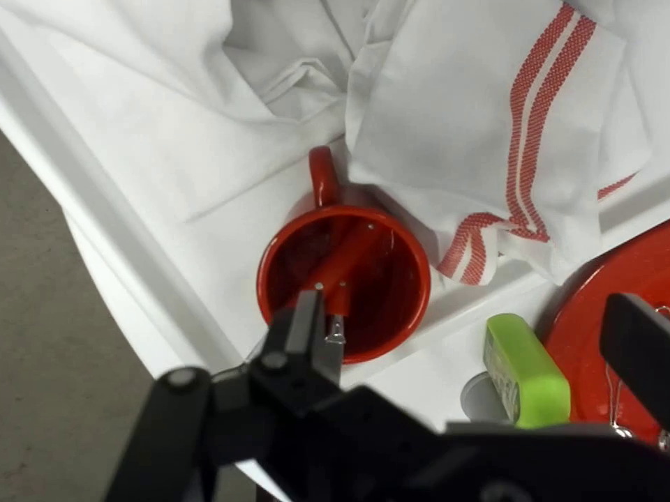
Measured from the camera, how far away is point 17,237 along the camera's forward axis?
1141 mm

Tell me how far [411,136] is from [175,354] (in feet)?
0.730

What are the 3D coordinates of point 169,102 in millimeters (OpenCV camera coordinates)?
(-97, -87, 307)

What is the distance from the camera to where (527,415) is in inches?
11.25

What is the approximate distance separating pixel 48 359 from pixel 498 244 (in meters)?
1.258

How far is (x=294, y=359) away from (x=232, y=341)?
0.268 meters

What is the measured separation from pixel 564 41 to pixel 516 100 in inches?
1.51

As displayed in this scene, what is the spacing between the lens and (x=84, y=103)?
314 mm

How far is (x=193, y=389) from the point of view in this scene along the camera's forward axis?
0.341 feet

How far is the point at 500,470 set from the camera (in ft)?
0.246

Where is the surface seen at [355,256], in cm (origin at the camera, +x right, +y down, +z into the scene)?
(1.2, 0.3, 28.7)

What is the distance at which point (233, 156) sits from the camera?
1.036 ft

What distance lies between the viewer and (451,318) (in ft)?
1.083

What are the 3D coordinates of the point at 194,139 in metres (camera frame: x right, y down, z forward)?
(-0.085, -0.068, 0.314)

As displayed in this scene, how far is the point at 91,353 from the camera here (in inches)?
48.96

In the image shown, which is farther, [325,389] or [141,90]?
[141,90]

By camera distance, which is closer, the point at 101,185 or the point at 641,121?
the point at 641,121

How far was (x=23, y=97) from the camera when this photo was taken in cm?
31.4

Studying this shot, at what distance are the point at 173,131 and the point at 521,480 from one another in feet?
0.951

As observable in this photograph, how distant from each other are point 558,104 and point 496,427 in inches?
8.64

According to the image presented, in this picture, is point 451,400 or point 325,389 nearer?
point 325,389

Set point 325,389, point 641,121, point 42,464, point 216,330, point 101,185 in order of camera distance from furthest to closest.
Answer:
point 42,464 → point 216,330 → point 101,185 → point 641,121 → point 325,389

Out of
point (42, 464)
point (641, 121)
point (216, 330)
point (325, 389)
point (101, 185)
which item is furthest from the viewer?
point (42, 464)
